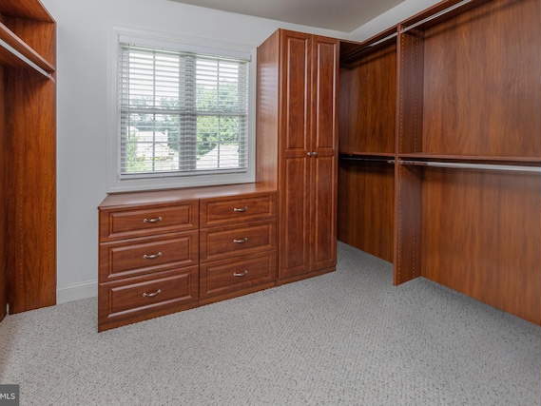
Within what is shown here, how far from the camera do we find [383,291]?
293 cm

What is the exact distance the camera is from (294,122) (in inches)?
116

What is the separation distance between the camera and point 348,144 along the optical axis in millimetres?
4028

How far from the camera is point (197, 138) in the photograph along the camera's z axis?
3165 mm

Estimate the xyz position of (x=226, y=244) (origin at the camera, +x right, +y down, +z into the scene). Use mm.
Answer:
(-364, 345, 2681)

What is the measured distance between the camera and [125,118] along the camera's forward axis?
281 cm

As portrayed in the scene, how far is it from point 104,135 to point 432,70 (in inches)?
114

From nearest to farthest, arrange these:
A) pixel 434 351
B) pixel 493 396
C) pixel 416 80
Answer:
pixel 493 396 → pixel 434 351 → pixel 416 80

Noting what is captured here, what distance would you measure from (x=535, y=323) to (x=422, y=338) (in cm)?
85

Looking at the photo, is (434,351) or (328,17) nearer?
(434,351)

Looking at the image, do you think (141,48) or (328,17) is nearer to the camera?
(141,48)

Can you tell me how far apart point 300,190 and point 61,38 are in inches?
91.3

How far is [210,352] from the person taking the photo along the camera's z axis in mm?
2012

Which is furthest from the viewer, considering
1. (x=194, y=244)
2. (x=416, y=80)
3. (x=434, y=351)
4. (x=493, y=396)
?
(x=416, y=80)

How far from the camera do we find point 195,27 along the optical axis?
3.01 m

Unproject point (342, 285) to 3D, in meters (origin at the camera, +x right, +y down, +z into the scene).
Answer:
(0.66, 0.76, 3.05)

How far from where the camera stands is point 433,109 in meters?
2.96

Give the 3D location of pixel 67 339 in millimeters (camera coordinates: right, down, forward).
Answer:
(-1344, 903, 2102)

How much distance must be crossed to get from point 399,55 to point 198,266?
8.03ft

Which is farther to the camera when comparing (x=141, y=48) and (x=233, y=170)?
(x=233, y=170)

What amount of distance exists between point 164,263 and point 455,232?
7.88ft

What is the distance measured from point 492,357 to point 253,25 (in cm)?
337

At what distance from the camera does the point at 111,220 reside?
2.20 m
